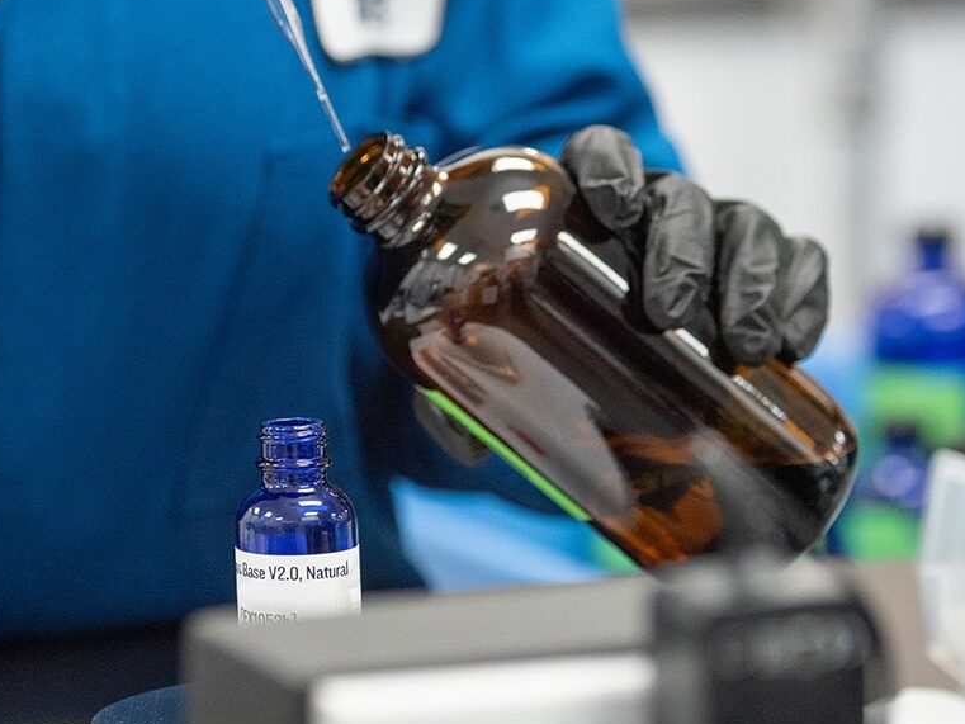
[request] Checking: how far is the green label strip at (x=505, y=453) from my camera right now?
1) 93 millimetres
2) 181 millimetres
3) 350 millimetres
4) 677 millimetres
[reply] 4
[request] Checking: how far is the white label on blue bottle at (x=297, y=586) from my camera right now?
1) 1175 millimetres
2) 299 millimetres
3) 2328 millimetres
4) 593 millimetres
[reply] 4
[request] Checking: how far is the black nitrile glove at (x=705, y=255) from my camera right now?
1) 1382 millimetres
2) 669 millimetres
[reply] 2
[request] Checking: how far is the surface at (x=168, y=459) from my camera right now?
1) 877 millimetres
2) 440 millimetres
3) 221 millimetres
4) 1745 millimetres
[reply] 1
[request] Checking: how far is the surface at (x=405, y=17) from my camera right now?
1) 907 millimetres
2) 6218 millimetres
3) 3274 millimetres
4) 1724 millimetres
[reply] 1
